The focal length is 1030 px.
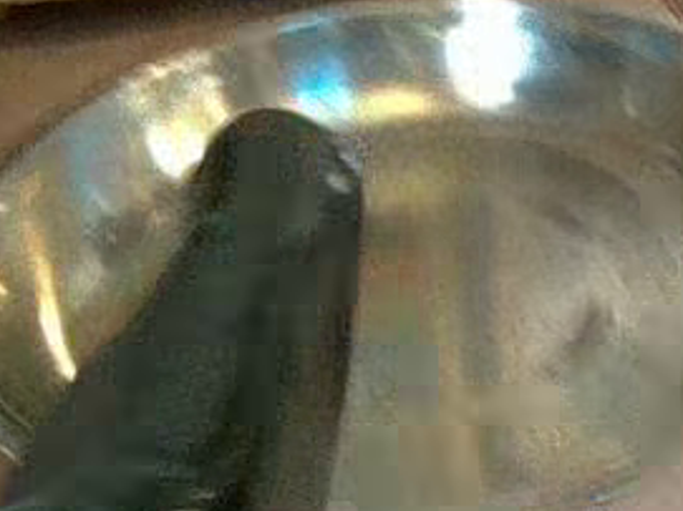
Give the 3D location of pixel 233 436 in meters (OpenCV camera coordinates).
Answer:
(-0.006, 0.011, 0.064)

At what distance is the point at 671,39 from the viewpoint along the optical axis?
23.7 centimetres

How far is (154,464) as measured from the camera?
0.062 m

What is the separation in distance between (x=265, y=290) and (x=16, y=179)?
0.170 metres

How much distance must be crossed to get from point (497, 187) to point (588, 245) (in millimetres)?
30

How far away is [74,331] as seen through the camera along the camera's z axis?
21.6 centimetres

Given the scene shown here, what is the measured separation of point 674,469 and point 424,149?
0.365 feet

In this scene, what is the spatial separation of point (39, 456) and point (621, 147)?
0.699ft

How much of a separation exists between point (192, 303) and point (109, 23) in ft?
1.000

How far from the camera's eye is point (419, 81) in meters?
0.266

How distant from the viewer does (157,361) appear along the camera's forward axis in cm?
6.7

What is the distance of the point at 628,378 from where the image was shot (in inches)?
7.87

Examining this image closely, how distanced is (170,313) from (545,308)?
0.524 feet

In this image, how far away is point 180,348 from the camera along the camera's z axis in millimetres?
68

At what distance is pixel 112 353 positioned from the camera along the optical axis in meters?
0.069

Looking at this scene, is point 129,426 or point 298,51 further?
point 298,51

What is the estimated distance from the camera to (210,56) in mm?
252

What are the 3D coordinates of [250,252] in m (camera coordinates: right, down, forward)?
(-0.007, 0.000, 0.077)

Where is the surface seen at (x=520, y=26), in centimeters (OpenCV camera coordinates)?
(4.6, -6.0, 25.8)
